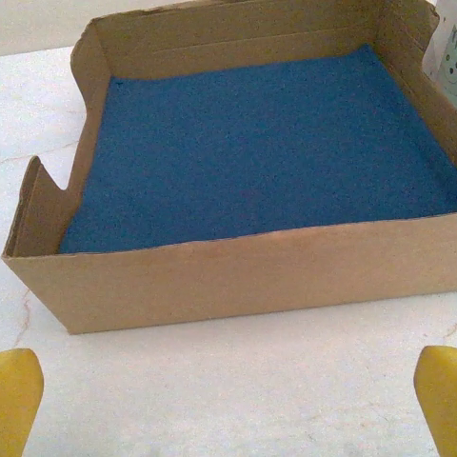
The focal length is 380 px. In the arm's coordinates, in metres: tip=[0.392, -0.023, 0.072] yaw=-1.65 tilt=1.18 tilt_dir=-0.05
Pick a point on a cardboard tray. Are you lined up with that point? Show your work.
Cardboard tray: at (313, 267)
Where the gripper would land if it went straight down: (239, 428)
Gap right in the picture ≈ 0.031 m
Gap up in the picture ≈ 0.043 m
Picture right, in the arm's axes = (cos(yaw), sin(yaw)) = (cos(-1.65), sin(-1.65)) = (-0.079, -0.997)
Picture up, in the arm's axes = (-sin(yaw), cos(yaw)) = (0.997, -0.079)
Move = gap right × picture right + gap up × picture up = 0.031 × (-0.079, -0.997) + 0.043 × (0.997, -0.079) = (0.040, -0.034) m
New position = tip + move = (0.392, -0.023) + (0.040, -0.034) = (0.432, -0.057) m
Distance to move = √(0.040² + (-0.034)²) = 0.052 m
Lined up (within 0.02 m)? 0.052 ≥ 0.02, so no
